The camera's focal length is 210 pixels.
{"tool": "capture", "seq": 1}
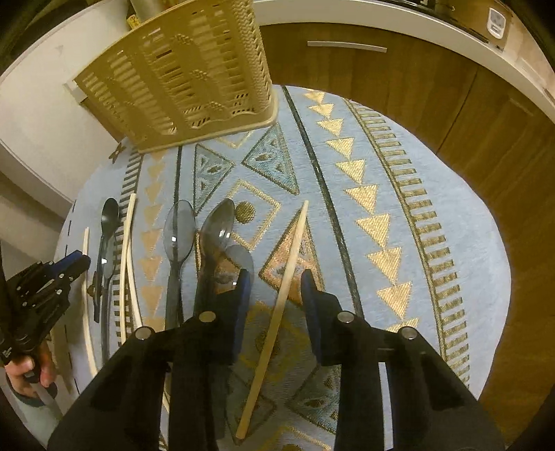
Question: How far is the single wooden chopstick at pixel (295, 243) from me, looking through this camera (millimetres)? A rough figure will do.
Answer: 155

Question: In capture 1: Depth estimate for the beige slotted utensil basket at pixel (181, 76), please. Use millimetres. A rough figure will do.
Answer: 136

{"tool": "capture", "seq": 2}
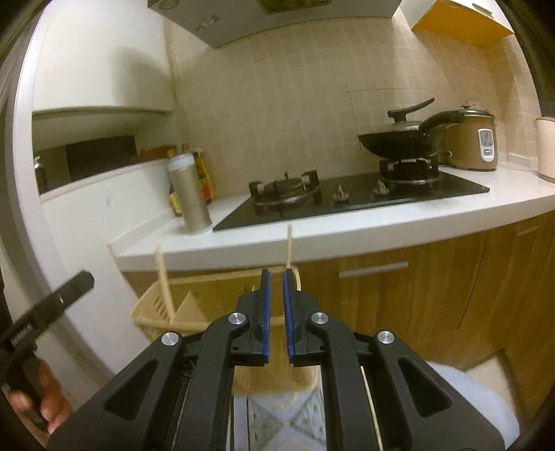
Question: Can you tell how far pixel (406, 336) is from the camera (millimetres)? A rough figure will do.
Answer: 436

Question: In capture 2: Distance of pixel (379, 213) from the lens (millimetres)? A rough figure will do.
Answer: 386

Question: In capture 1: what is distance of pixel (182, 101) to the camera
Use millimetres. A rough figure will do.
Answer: 163

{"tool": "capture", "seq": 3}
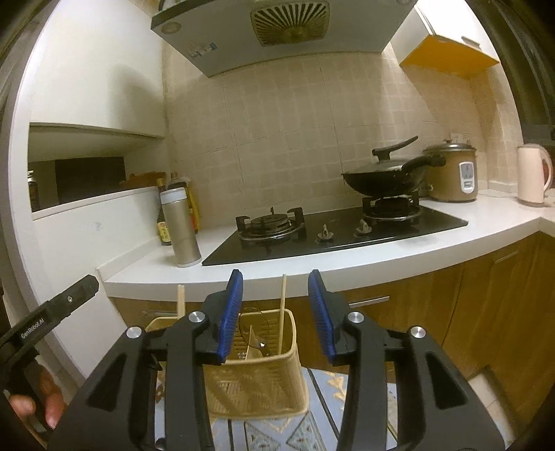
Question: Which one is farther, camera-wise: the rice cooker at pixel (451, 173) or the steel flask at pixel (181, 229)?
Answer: rice cooker

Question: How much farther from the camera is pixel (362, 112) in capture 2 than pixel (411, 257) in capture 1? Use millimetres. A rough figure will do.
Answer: 635

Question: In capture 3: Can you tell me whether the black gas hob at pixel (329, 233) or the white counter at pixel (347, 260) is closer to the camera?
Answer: white counter

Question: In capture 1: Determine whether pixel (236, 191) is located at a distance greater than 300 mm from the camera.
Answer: No

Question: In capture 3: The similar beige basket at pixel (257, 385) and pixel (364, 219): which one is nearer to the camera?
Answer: similar beige basket at pixel (257, 385)

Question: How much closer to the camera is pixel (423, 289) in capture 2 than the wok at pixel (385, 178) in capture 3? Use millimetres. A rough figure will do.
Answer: 162

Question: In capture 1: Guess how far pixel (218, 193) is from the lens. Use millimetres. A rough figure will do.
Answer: 183

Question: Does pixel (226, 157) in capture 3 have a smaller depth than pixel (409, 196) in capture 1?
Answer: No

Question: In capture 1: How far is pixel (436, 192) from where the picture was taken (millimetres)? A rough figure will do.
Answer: 150

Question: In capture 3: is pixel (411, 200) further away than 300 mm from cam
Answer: Yes

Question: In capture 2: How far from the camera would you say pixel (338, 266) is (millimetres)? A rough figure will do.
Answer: 391

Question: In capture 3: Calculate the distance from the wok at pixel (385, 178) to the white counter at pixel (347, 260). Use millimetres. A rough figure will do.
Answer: 301

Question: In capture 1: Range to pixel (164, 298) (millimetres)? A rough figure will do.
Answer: 157

